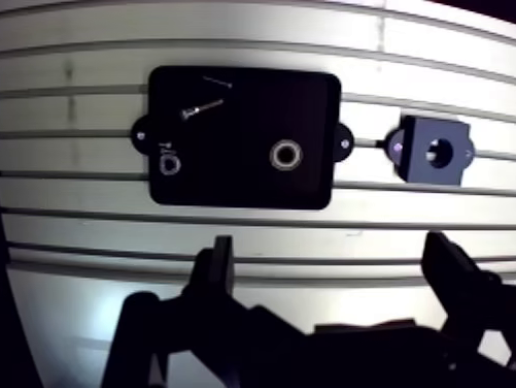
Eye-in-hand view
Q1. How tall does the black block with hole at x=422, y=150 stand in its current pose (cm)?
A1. 2.6 centimeters

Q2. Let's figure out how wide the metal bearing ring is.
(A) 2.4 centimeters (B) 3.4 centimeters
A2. B

